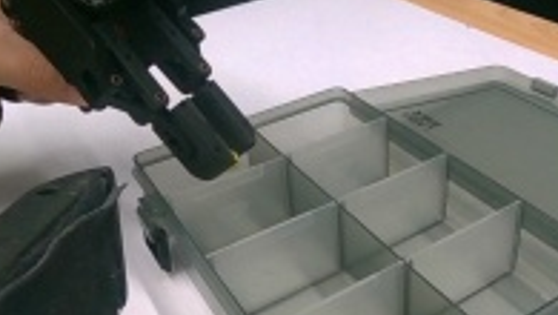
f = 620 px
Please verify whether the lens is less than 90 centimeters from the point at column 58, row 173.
yes
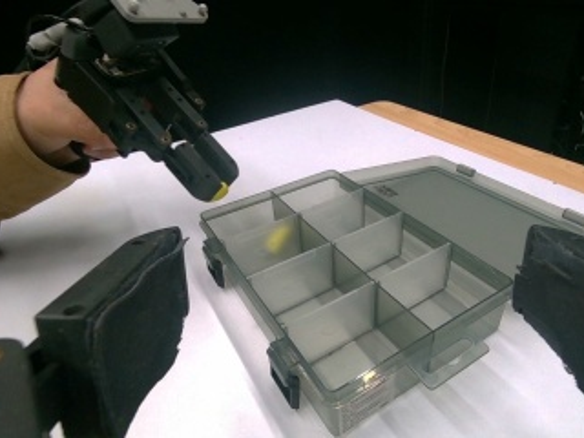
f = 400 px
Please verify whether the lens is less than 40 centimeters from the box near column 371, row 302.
yes
